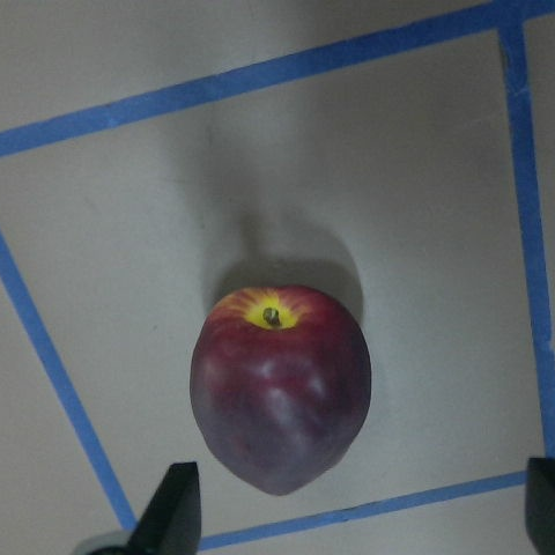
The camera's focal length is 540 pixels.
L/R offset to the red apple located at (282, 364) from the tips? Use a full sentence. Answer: In the left-right direction, the red apple located at (282, 364) is displaced from the claw by 1.0 inches left.
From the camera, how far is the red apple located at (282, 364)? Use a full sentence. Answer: From the viewpoint of this photo, the red apple located at (282, 364) is 7.7 inches away.
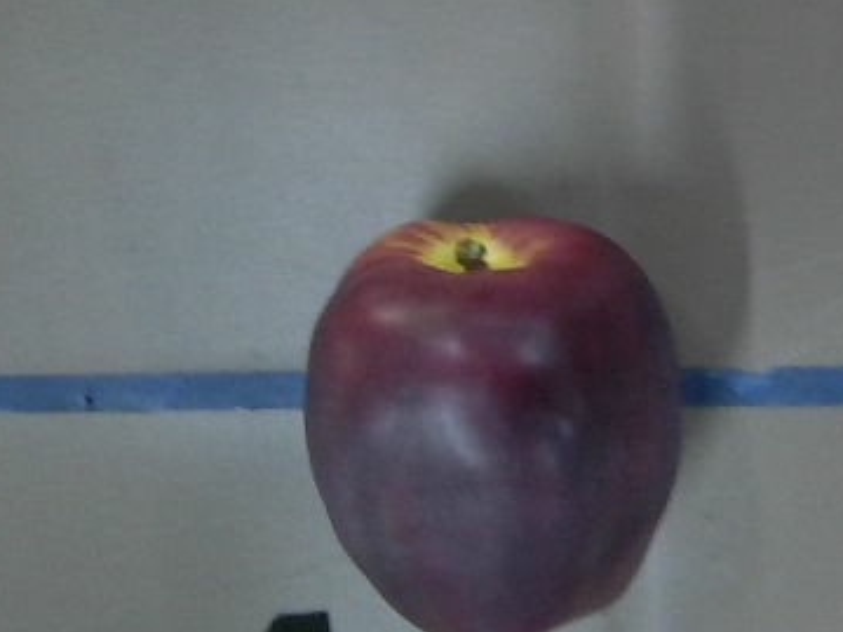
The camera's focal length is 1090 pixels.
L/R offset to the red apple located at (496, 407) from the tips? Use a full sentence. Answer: In the left-right direction, the red apple located at (496, 407) is displaced from the claw by 1.1 inches left.
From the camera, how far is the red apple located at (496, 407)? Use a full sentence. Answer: From the viewpoint of this photo, the red apple located at (496, 407) is 7.9 inches away.
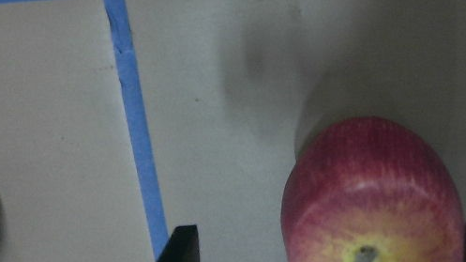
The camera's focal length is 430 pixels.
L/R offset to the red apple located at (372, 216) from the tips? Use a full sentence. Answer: In the left-right direction, the red apple located at (372, 216) is displaced from the claw by 0.6 inches right.
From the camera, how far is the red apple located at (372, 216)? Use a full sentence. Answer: From the viewpoint of this photo, the red apple located at (372, 216) is 6.2 inches away.
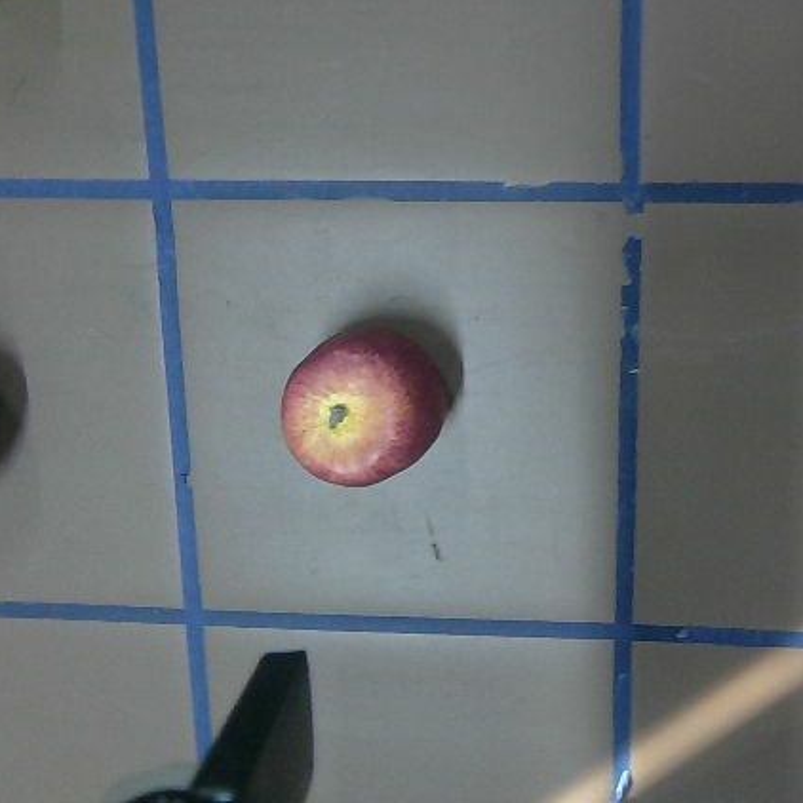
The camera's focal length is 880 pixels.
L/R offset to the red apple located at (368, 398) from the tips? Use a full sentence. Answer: In the left-right direction, the red apple located at (368, 398) is displaced from the claw by 3.1 inches left.
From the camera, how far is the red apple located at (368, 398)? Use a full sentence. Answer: From the viewpoint of this photo, the red apple located at (368, 398) is 16.0 inches away.
